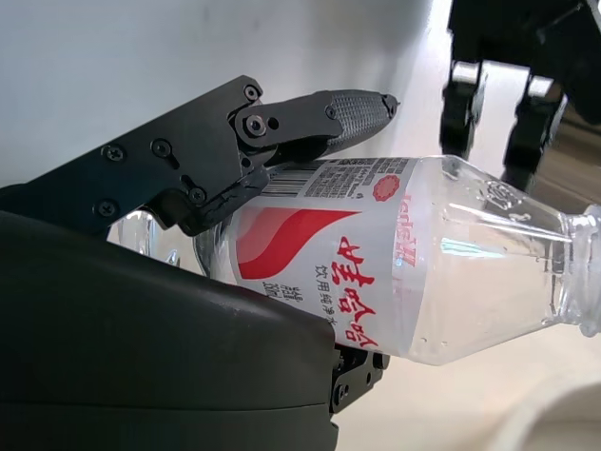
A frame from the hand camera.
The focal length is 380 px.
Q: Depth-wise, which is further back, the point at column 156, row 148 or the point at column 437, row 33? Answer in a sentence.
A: Of the two, the point at column 156, row 148 and the point at column 437, row 33, the farther is the point at column 437, row 33.
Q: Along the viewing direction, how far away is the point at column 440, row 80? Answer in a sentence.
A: Relative to the camera, the point at column 440, row 80 sits at a depth of 326 millimeters.
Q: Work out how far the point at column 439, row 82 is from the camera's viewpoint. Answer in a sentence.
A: The depth of the point at column 439, row 82 is 327 millimeters.
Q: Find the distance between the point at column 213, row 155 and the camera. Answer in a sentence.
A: The photo places the point at column 213, row 155 at a depth of 83 millimeters.
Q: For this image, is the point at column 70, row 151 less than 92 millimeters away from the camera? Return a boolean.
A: False
